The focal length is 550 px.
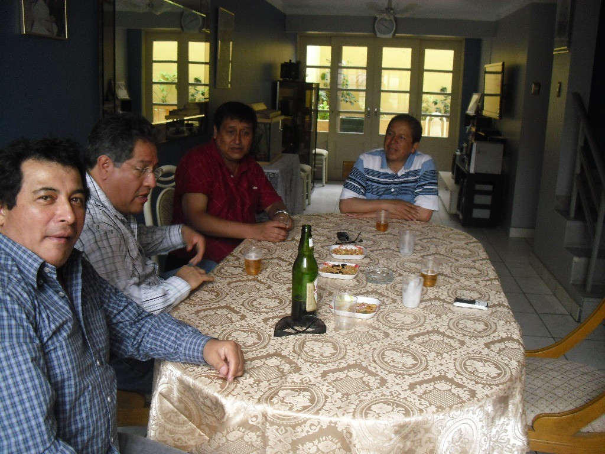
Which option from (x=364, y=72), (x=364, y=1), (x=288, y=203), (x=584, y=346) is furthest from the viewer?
(x=364, y=72)

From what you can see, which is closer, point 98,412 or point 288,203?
point 98,412

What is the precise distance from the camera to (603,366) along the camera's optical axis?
3062 millimetres

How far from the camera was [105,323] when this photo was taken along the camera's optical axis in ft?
4.27

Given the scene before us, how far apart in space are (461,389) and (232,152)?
1941 millimetres

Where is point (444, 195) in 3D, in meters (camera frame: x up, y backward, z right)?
(0.47, -8.20, 2.13)

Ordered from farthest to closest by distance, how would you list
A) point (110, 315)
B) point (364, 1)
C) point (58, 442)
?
1. point (364, 1)
2. point (110, 315)
3. point (58, 442)

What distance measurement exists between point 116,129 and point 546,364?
68.1 inches

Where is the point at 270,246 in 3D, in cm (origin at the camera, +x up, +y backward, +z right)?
(-9, -235, -14)

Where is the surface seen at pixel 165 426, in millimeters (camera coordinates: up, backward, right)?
(-484, -1325, -332)

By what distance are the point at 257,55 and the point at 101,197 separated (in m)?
4.94

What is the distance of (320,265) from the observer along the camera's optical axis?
2.07m

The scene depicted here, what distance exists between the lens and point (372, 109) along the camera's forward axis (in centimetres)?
871

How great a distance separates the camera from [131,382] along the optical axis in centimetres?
185

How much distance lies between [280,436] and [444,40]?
8317 mm

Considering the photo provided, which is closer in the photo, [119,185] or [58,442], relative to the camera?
[58,442]

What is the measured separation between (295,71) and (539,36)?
299cm

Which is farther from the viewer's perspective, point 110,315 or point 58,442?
point 110,315

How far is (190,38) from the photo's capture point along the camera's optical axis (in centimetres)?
404

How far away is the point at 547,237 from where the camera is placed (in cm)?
459

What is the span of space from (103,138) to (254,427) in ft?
3.56

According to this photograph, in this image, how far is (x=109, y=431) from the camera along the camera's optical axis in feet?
3.98

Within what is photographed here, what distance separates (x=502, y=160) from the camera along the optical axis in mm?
6285
